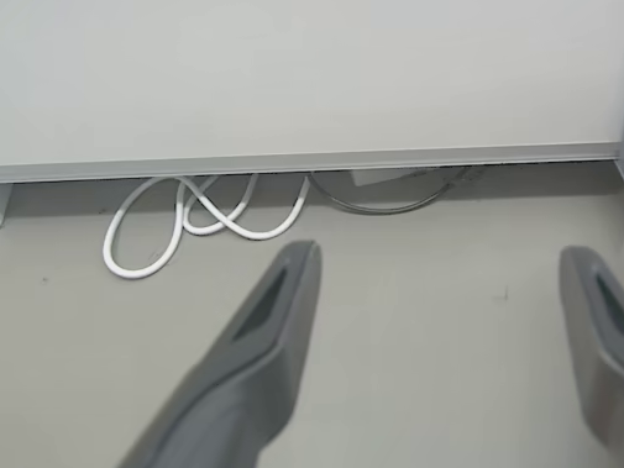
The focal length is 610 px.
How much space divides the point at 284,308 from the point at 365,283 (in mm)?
481

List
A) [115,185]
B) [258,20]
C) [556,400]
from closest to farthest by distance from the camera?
[556,400] < [258,20] < [115,185]

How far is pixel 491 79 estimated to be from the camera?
1.690ft

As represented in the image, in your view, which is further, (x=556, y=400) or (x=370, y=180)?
(x=370, y=180)

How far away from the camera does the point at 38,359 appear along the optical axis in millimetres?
565

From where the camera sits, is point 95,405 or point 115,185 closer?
point 95,405

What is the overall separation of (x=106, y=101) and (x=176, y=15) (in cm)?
11.3

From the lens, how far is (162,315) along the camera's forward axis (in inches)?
22.87

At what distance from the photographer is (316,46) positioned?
1.701 feet

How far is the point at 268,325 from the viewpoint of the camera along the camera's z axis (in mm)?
89

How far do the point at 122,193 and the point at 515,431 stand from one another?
503 millimetres

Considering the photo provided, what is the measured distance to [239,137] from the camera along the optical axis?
591 millimetres

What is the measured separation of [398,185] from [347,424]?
289mm

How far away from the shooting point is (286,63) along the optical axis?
53.2cm

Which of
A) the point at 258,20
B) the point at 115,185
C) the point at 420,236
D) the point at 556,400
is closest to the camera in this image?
the point at 556,400

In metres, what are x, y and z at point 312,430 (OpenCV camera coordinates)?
(0.000, 0.147, 0.464)

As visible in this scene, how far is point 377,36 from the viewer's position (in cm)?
50.4

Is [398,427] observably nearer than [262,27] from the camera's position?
Yes

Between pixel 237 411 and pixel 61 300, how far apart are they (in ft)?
1.90

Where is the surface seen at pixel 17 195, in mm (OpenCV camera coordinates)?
(-323, -43, 755)

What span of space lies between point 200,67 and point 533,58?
0.28 m

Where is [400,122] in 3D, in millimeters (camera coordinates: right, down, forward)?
(81, -103, 556)

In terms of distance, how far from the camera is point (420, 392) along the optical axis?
0.47 m
